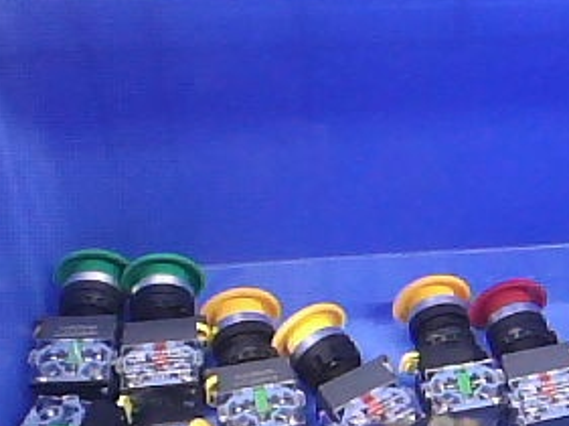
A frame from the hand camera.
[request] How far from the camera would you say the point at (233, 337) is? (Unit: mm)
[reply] ~451 mm
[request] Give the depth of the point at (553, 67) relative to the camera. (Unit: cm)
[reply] ~45 cm
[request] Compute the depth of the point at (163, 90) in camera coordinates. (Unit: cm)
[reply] ~46 cm
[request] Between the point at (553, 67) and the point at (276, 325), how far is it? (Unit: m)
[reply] ~0.18 m
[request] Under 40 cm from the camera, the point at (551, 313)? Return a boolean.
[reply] False
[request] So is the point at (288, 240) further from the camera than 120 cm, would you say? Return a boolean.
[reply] False
